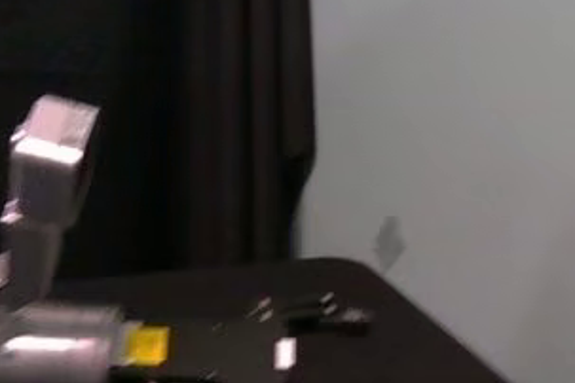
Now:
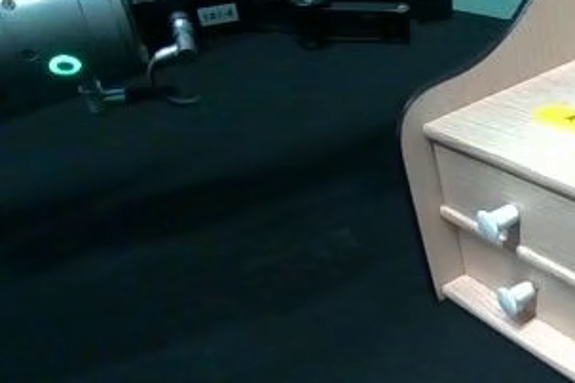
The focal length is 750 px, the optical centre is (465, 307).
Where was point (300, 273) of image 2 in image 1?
out of view
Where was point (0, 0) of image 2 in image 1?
[4, 353]
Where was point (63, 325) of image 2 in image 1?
out of view
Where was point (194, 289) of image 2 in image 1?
out of view
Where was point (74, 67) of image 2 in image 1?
out of view
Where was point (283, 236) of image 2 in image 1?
out of view
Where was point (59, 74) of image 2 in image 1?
out of view
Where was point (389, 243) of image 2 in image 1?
out of view
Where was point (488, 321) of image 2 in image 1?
out of view
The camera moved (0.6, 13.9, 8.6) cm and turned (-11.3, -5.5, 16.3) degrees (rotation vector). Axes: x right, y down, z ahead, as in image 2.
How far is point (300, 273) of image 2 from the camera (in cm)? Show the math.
In image 1: out of view, so can't triangulate
Estimated depth: about 38.9 cm
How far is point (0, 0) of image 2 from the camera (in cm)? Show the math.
In image 1: (4, 353)
Lens distortion: too large to triangulate
Estimated depth: about 32.1 cm
